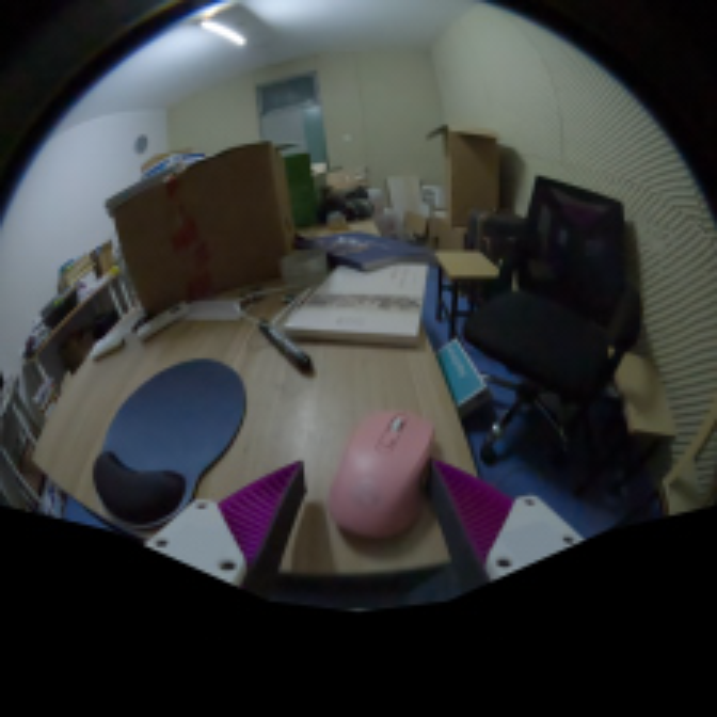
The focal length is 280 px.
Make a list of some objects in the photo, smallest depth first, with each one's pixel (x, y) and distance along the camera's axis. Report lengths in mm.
- pink computer mouse: [376, 484]; 148 mm
- dark blue mouse pad: [158, 446]; 233 mm
- black pen: [276, 337]; 354 mm
- white book: [385, 305]; 384 mm
- brown cardboard box: [225, 222]; 484 mm
- black office chair: [571, 315]; 826 mm
- green box: [302, 187]; 906 mm
- teal box: [468, 392]; 1024 mm
- wooden stool: [462, 267]; 1311 mm
- brown cardboard box: [472, 155]; 1454 mm
- brown cardboard box: [440, 232]; 2182 mm
- brown cardboard box: [414, 225]; 2572 mm

